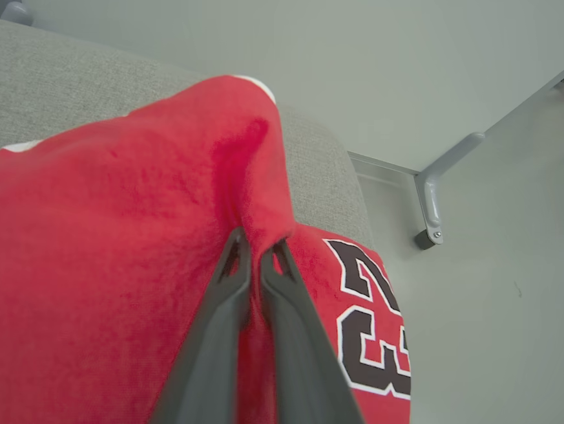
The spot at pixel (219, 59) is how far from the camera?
Approx. 58.3 cm

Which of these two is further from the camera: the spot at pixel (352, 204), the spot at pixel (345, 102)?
The spot at pixel (345, 102)

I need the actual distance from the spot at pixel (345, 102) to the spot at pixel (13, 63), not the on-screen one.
Approx. 60.7 cm

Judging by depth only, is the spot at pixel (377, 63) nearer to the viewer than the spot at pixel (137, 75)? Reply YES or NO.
NO

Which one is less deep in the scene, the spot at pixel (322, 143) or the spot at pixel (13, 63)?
The spot at pixel (13, 63)

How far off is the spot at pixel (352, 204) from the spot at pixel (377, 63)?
Approx. 43.7 cm

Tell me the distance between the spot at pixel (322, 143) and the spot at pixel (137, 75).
Approx. 19.2 cm

